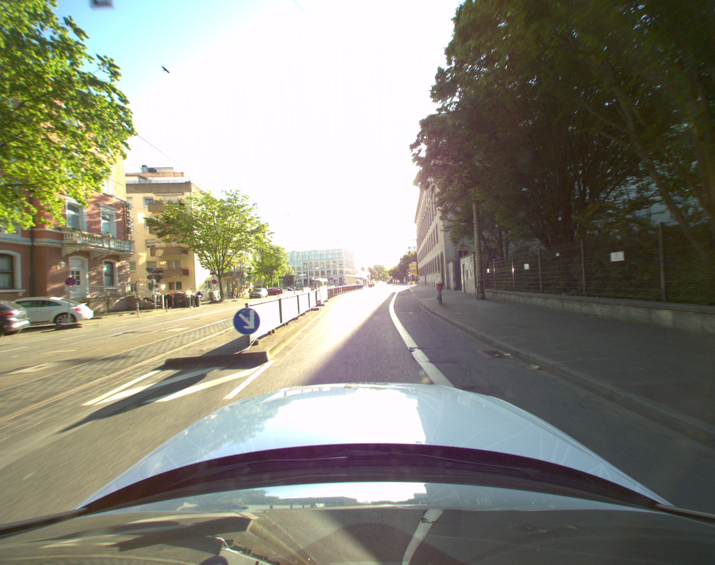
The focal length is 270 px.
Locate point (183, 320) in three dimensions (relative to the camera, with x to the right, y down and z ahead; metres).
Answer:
(-9.12, 1.96, 13.60)

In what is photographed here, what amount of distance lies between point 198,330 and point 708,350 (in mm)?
12753

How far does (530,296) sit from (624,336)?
6.39 m

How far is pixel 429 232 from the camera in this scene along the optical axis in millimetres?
46278

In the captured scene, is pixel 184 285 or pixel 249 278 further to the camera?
pixel 249 278

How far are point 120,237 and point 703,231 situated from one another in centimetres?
3317

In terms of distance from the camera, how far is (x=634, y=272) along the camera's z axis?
7331mm

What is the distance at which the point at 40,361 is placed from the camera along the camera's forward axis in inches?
241

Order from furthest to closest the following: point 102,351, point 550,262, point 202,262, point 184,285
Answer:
point 184,285, point 202,262, point 550,262, point 102,351

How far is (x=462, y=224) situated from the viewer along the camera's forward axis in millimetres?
17275

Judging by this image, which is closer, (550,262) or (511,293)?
(550,262)

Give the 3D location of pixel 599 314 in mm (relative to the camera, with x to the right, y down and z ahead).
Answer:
(6887, 976, 7777)

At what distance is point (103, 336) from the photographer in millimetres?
9917

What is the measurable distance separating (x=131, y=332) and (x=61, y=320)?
6.76m

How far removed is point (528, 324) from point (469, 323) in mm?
1595

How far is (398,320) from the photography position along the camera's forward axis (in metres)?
10.4

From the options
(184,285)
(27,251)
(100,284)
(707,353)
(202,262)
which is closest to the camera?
(707,353)

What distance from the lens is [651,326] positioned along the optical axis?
5967 mm

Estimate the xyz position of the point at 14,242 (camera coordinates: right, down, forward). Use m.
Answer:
(-20.48, -2.26, 15.74)

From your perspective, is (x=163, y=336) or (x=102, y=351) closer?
(x=102, y=351)

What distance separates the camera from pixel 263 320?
608cm

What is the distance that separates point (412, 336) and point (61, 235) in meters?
24.3

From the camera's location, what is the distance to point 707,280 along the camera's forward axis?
18.9 feet
